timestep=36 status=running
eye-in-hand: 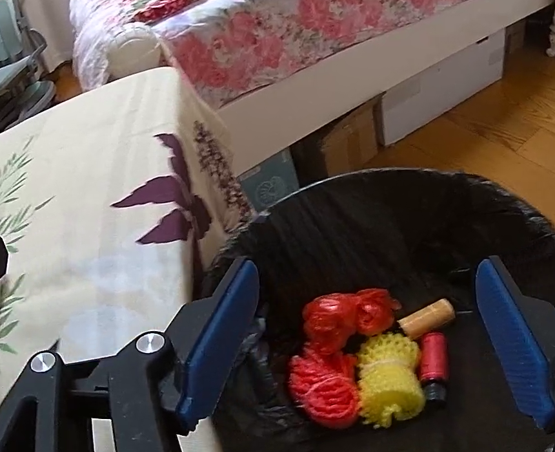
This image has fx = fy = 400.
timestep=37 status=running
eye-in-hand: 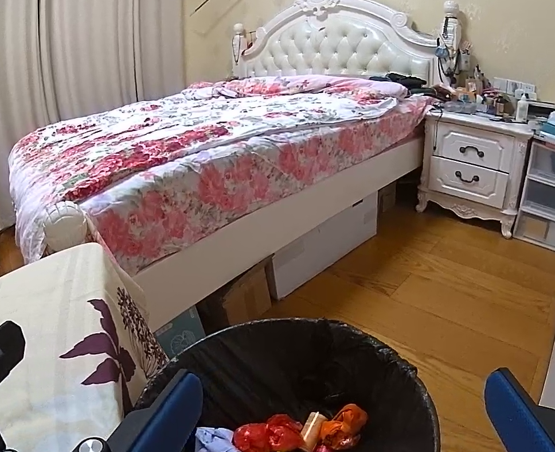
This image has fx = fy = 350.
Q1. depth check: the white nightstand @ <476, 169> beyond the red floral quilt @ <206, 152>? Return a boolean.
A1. True

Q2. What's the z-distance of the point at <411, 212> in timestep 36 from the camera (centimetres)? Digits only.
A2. 32.6

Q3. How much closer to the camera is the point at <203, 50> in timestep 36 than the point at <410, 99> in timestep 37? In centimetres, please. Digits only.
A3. 88.2

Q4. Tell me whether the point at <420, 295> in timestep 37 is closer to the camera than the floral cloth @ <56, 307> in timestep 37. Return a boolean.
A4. False

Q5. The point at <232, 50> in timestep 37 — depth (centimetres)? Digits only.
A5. 295.0

